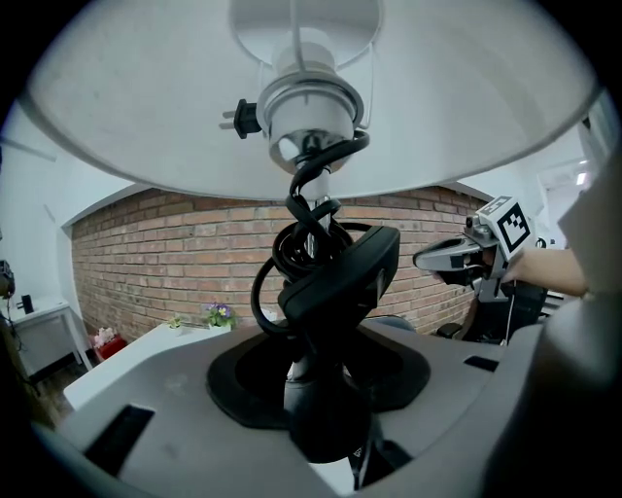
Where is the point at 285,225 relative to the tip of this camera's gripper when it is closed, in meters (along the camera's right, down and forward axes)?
(-0.123, -0.149, 0.473)

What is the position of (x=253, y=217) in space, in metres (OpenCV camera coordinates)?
(-0.247, -0.128, 0.567)

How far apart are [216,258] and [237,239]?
4.95 inches

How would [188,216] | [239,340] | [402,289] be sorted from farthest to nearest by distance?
[402,289] > [188,216] > [239,340]

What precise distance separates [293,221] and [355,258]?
1.787ft

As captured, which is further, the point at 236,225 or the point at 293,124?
the point at 236,225

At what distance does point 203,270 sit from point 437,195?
4.172ft

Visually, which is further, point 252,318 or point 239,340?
point 252,318

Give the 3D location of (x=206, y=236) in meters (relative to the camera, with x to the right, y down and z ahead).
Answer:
(-0.458, -0.051, 0.546)

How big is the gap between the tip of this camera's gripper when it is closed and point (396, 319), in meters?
0.655

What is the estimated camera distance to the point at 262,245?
22.65 inches

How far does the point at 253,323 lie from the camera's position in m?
0.573

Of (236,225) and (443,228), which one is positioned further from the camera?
(443,228)

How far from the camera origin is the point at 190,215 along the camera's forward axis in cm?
53.2

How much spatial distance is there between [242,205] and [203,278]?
0.362m

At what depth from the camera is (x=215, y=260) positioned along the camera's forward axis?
1.813ft

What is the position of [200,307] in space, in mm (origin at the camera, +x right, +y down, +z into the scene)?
(-513, 270, 545)

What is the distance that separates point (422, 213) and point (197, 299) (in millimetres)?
1177

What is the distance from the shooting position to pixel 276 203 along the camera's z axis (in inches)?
22.72

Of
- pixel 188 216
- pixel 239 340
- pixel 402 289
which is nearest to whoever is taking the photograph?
pixel 239 340

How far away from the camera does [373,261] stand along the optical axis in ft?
0.205

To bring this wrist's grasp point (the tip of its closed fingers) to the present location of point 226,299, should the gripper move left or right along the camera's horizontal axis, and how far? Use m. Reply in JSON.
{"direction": "left", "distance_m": 0.380}

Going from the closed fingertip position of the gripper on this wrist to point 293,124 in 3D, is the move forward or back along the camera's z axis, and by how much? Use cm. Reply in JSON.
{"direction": "back", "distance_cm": 4.4}

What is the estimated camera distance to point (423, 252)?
8.37 inches

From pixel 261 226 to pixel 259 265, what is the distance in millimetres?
159

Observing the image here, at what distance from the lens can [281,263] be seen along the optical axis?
0.083 m

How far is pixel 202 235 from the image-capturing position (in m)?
0.543
